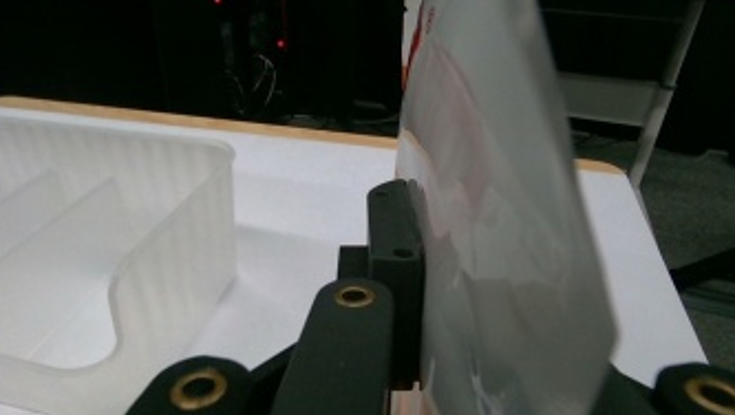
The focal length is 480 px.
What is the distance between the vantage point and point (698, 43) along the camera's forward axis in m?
1.699

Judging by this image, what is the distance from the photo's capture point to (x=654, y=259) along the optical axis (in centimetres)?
34.5

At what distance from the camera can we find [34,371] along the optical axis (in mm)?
203

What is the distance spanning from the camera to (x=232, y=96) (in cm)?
180.7

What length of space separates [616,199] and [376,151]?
0.225m

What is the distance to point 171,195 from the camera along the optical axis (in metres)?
0.312

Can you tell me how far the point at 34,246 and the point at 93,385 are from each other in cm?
10.3

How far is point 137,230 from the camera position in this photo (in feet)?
1.082

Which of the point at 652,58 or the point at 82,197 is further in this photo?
the point at 652,58

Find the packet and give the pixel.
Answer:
[499, 226]

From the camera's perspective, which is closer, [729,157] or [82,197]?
[82,197]

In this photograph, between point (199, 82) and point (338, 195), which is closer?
point (338, 195)

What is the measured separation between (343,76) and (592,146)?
103.2 cm

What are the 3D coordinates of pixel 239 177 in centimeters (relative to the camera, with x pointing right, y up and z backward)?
(-11.7, 2.7, -43.8)

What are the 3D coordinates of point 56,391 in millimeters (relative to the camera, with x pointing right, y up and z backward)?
(-138, -82, -211)

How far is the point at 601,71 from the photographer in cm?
155.1

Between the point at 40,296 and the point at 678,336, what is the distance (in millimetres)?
373

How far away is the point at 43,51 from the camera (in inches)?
54.96
